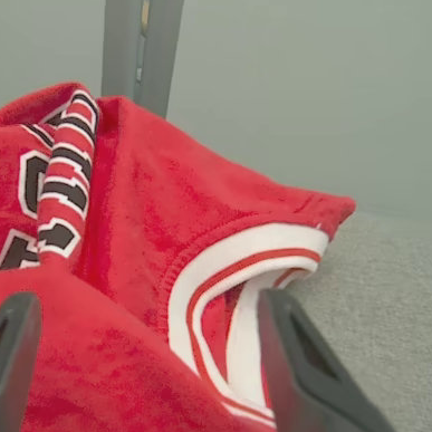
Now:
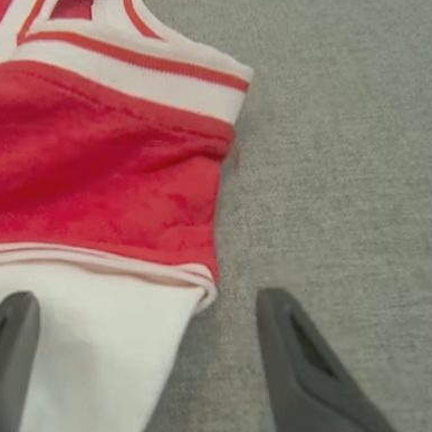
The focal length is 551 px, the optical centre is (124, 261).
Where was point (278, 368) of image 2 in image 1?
on the gripper
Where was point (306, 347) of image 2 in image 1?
on the gripper
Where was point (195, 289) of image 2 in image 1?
out of view
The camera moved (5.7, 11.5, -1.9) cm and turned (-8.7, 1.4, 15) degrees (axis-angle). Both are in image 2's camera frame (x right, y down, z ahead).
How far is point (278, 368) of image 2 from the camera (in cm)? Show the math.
Same point in image 1: it moves with the camera, so can't triangulate
Depth ≈ 9.0 cm
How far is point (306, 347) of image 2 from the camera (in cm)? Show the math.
Same point in image 1: it moves with the camera, so can't triangulate
Depth ≈ 9.3 cm
